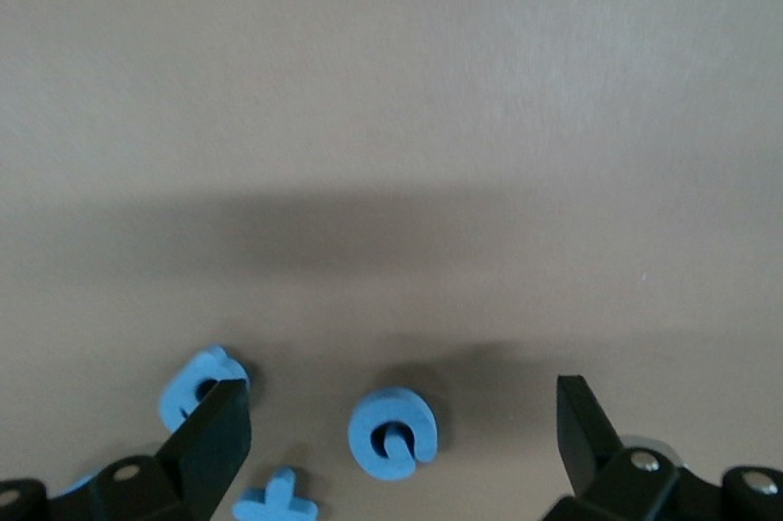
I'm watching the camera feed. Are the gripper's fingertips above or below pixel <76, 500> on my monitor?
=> above
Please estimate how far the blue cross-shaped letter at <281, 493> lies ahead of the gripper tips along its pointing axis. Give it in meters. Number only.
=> 0.023
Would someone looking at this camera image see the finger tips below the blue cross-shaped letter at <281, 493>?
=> no
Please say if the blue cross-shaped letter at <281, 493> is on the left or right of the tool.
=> left
